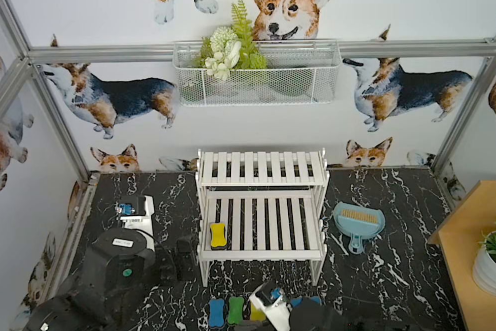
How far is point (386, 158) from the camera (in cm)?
126.4
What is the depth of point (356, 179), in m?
1.230
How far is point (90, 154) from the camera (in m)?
1.214
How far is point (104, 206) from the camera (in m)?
1.156
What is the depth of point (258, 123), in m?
1.134
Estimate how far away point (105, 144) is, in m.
1.180
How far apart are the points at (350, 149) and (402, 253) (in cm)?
38.0
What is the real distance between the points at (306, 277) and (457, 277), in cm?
36.5
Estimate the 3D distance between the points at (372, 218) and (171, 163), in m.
0.672
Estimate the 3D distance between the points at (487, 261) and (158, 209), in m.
0.869
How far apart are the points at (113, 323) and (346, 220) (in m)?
0.799
